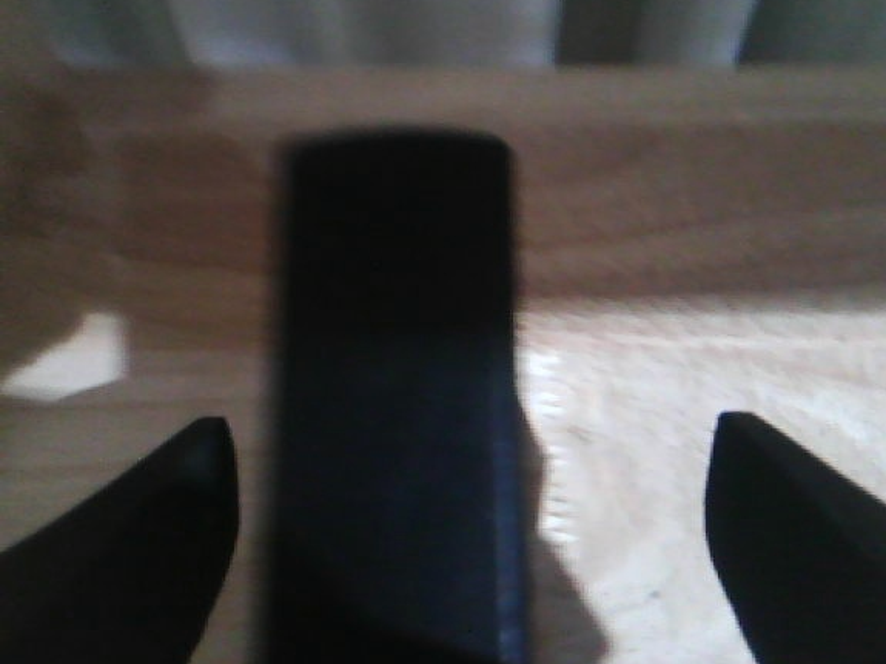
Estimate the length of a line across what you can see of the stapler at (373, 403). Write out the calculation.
Real size ~ 3.8 cm
Edges: (275, 403), (520, 403)
Apparent size = 520 - 275 = 245 px
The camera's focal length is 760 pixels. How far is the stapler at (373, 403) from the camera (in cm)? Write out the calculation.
Depth = focal length * real size / apparent size = 760 * 3.8 / 245 = 11.8 cm
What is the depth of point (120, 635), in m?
0.084
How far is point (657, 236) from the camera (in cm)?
21.4
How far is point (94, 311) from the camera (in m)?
0.201
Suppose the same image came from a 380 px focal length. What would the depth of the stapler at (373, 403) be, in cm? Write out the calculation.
Depth = focal length * real size / apparent size = 380 * 3.8 / 245 = 5.9 cm
